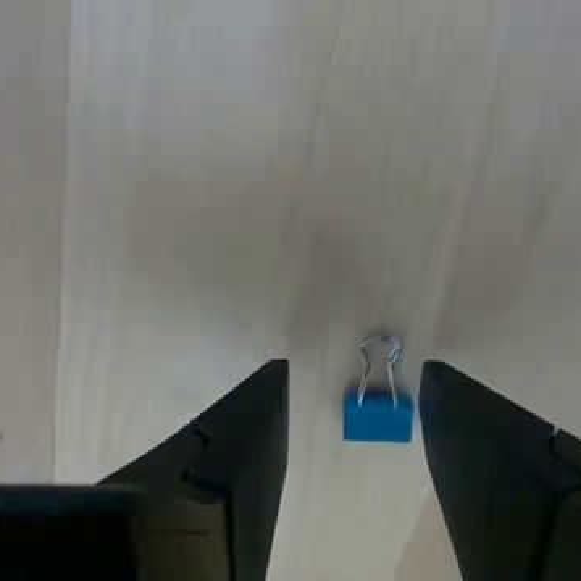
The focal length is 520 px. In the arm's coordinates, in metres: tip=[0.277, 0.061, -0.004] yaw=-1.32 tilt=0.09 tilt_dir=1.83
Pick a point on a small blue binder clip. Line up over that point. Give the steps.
Small blue binder clip: at (380, 409)
Spot straight below the gripper: (356, 356)
Error right in the image ≈ 0.006 m
Error up in the image ≈ -0.012 m
Image right, in the arm's axes = (cos(yaw), sin(yaw)) = (cos(-1.32), sin(-1.32)) = (0.248, -0.969)
Image up, in the arm's axes = (-sin(yaw), cos(yaw)) = (0.969, 0.248)
Move = error right · image right + error up · image up = 0.006 · (0.248, -0.969) + (-0.012) · (0.969, 0.248) = (-0.010, -0.009) m
Goal = tip + move = (0.277, 0.061) + (-0.010, -0.009) = (0.267, 0.052) m
Length of the move = √((-0.010)² + (-0.009)²) = 0.013 m
Already lined up (within 0.02 m)? 0.013 < 0.02, so yes
